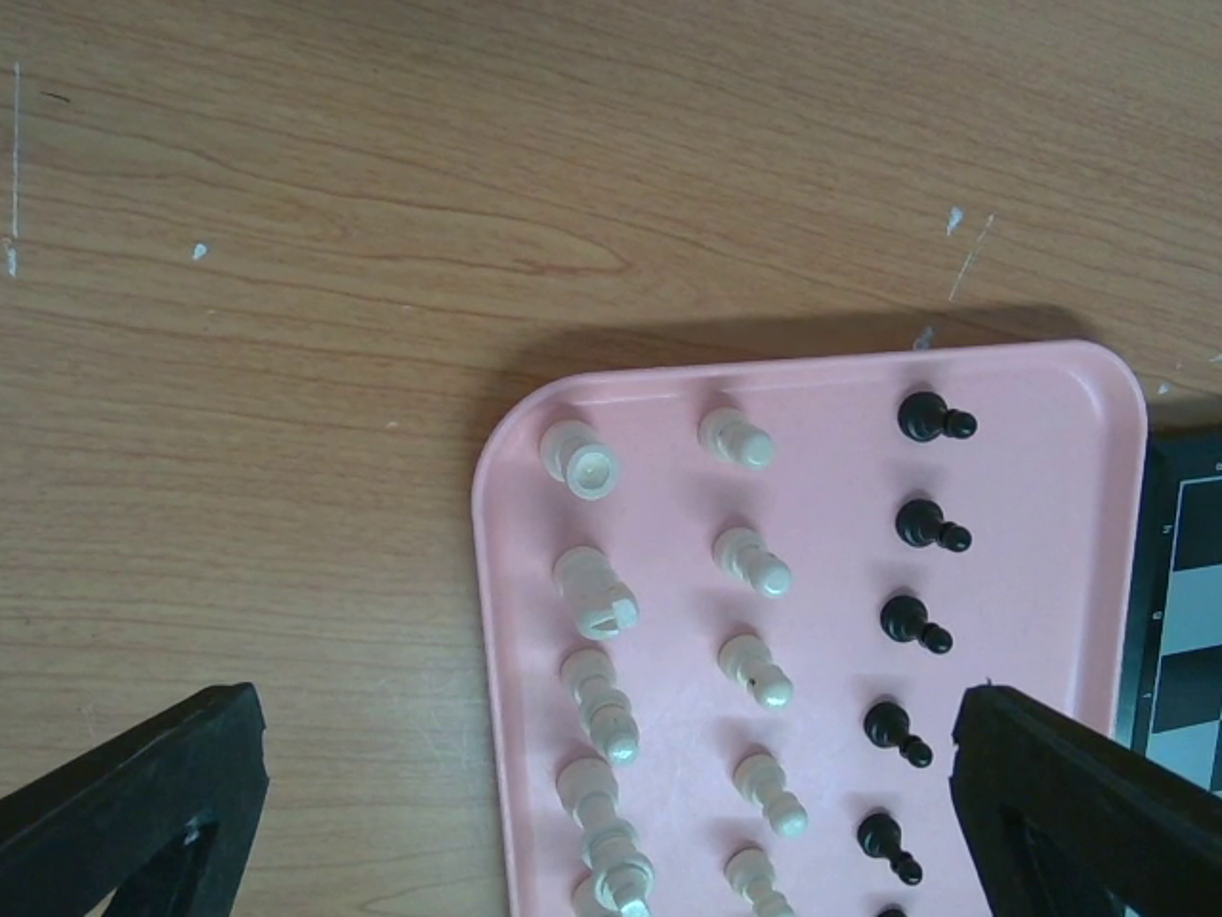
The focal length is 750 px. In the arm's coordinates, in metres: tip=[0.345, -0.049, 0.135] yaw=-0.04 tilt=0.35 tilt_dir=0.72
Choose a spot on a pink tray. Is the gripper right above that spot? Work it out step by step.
Pink tray: pixel (821, 497)
Going straight down, the gripper lands at: (499, 507)
Gap right in the picture ≈ 0.100 m
Gap up in the picture ≈ -0.004 m
Picture right, in the arm's axes = (cos(yaw), sin(yaw)) = (cos(-0.04), sin(-0.04)) = (0.999, -0.040)
Picture up, in the arm's axes = (-sin(yaw), cos(yaw)) = (0.040, 0.999)
Move = gap right × picture right + gap up × picture up = 0.100 × (0.999, -0.040) + (-0.004) × (0.040, 0.999) = (0.100, -0.008) m
Goal = tip + move = (0.345, -0.049) + (0.100, -0.008) = (0.445, -0.057) m
Length of the move = √(0.100² + (-0.008)²) = 0.100 m
Lined up (within 0.02 m)? 0.100 ≥ 0.02, so no
